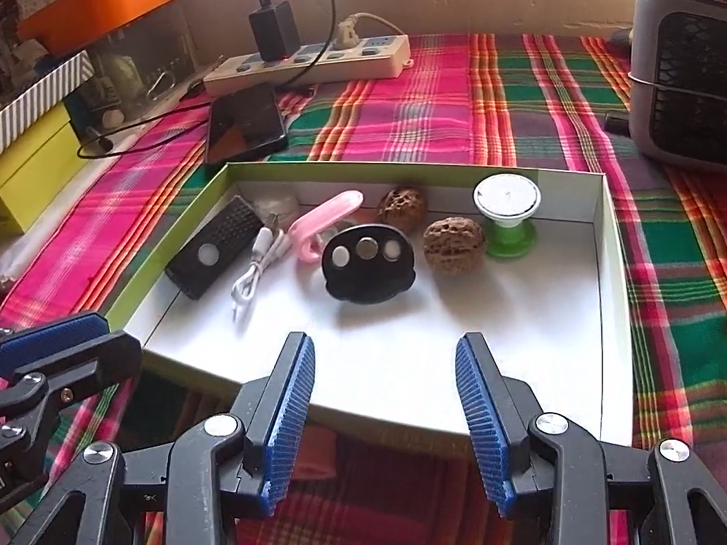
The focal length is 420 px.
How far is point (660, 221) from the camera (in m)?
0.217
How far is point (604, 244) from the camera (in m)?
0.193
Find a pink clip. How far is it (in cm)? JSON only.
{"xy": [332, 212], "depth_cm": 23.2}
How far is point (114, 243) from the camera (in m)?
0.297
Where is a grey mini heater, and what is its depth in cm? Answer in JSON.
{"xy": [711, 47], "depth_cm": 17.9}
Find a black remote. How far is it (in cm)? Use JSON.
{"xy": [229, 233], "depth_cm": 24.1}
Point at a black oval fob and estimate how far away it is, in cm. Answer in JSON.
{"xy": [367, 261], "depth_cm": 21.2}
